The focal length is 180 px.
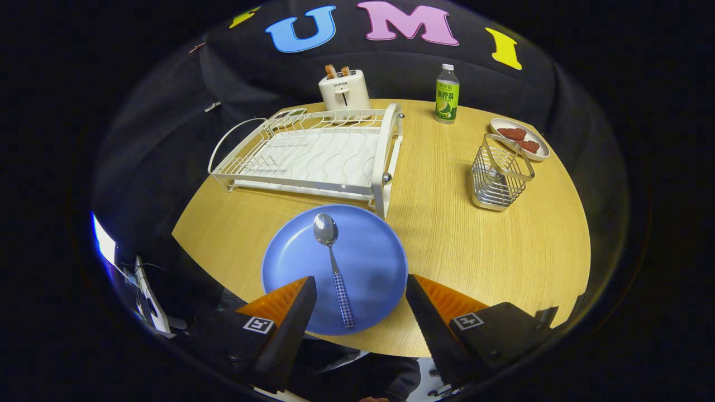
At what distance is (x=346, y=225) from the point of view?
0.785ft

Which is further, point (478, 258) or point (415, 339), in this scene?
point (478, 258)

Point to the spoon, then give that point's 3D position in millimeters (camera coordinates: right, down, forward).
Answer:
(333, 262), at (-38, 80, 222)

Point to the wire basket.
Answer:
(499,176)

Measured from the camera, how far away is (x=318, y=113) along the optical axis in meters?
0.371

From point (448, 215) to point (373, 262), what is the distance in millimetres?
142

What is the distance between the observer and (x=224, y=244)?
28.9 cm

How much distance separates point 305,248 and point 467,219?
0.798ft

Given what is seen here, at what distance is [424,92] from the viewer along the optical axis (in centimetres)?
55.3

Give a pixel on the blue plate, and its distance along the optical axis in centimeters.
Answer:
[375,262], 21.0 centimeters

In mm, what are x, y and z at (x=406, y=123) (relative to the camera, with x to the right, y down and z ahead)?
(119, -266, 442)

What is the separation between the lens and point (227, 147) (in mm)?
715

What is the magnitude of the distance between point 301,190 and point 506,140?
36.6cm

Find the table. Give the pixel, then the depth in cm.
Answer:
[503,251], 20.5 cm

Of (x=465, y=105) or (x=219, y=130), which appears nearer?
(x=465, y=105)

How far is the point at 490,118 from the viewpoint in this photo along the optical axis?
1.451 feet

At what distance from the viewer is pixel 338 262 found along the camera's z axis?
0.732ft

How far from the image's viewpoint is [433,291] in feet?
0.360

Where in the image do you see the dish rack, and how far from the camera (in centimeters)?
(313, 153), 39.0 centimeters

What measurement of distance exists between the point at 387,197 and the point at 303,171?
0.632 ft

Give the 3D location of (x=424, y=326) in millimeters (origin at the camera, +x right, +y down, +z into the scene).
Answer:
(39, 87, 89)
